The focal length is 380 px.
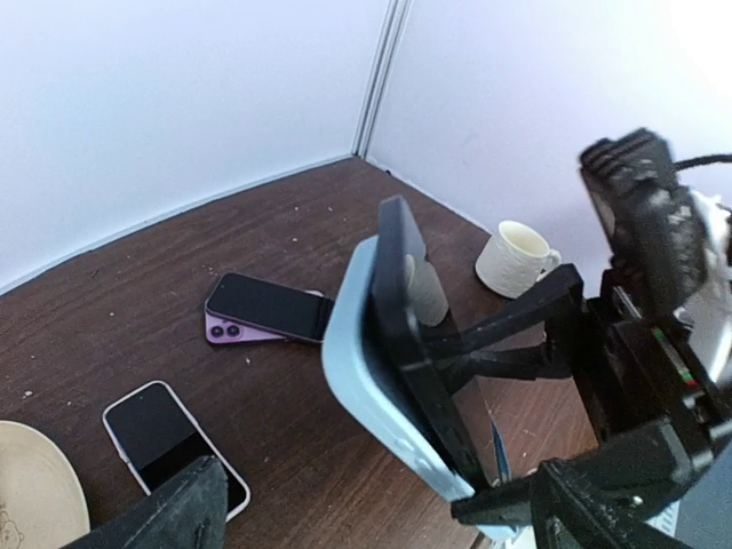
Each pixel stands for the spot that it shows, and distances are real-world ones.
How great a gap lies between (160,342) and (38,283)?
0.716 feet

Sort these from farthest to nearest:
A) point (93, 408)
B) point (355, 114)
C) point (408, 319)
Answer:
point (355, 114) → point (93, 408) → point (408, 319)

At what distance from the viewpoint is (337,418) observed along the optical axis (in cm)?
36.8

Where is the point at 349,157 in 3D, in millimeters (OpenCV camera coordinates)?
(-61, -299, 857)

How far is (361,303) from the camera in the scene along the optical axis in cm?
8.9

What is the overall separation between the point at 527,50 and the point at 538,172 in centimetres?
23.2

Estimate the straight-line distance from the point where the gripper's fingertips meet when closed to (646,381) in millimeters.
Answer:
102

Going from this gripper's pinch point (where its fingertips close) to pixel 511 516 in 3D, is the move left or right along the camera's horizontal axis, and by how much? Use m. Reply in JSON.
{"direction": "right", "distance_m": 0.046}

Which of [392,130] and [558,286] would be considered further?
[392,130]

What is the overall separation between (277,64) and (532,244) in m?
0.515

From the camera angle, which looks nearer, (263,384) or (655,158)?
(655,158)

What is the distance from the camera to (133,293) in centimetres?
40.9

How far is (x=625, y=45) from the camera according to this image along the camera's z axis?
18.13 inches

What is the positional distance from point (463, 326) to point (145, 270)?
43.0 cm

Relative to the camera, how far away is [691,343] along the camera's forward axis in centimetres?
11.3

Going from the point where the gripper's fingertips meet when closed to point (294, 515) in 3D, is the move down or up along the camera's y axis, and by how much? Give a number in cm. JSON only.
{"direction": "down", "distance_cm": 14.2}

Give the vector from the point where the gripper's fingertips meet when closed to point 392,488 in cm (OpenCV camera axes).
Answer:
(1.5, 13.5, 23.2)

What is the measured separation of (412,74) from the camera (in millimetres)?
734

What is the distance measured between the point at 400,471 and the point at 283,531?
125 mm

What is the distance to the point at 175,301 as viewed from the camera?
1.377 feet

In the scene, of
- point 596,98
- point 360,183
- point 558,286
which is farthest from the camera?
point 360,183

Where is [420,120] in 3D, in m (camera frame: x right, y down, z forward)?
(0.095, -0.356, 0.771)

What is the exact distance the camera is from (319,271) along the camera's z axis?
52.2cm

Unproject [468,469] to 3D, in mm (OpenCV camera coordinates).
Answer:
(27, 54, 102)

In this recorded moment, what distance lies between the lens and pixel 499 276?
1.855 ft

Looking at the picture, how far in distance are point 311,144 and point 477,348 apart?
686mm
